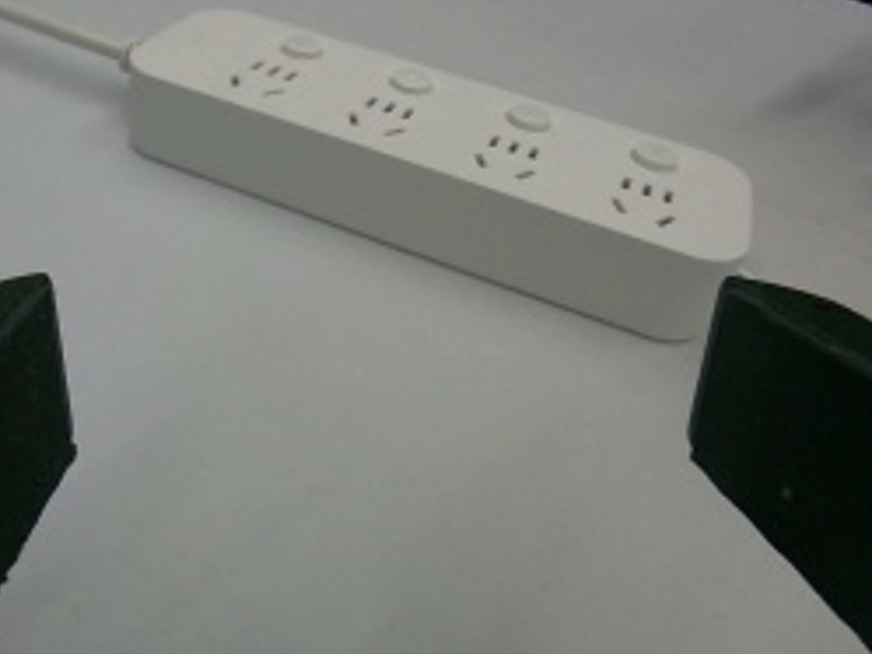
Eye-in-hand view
> Seen from the camera, which is farther off, the round button @ (530, 117) or the white power strip @ (565, 204)?
the round button
> How long is the white power strip @ (565, 204) please, in cm?
19.3 cm
